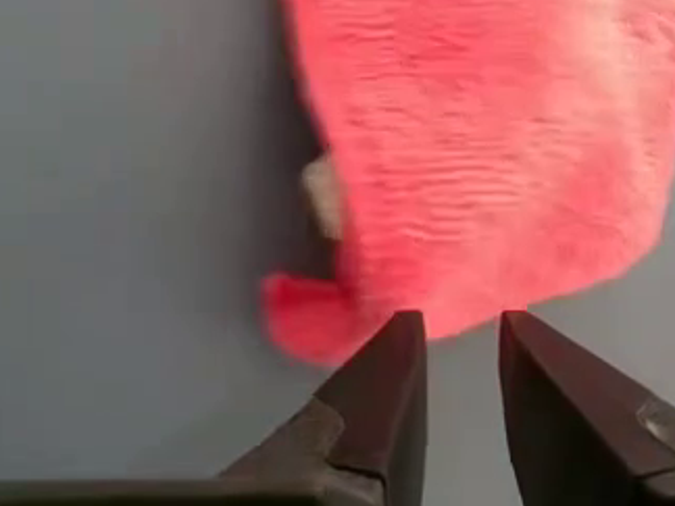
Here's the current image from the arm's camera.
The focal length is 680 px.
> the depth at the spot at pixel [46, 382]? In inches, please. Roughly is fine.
The camera is 5 inches from the spot at pixel [46, 382].
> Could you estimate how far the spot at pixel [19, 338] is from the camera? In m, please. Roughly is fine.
Estimated at 0.12 meters.
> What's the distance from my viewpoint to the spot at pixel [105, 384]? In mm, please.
Roughly 127 millimeters from the viewpoint.
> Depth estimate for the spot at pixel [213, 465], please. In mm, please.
I'd estimate 139 millimeters.
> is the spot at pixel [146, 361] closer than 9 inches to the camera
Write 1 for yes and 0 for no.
1
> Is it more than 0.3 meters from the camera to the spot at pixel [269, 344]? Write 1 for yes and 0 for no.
0
